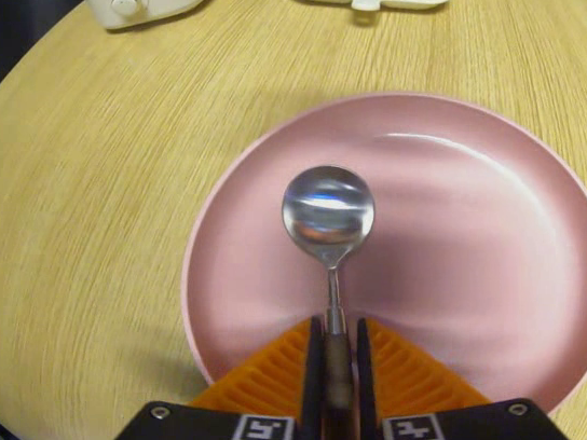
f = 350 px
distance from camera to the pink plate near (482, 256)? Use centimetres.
roughly 16.5 cm

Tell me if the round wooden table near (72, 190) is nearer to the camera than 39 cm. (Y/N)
Y

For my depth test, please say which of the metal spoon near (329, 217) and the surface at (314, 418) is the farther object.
the metal spoon near (329, 217)

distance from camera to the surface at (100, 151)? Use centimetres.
roughly 22.7 cm

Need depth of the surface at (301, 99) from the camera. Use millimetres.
roughly 224 mm

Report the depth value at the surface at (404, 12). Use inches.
roughly 10.0 in

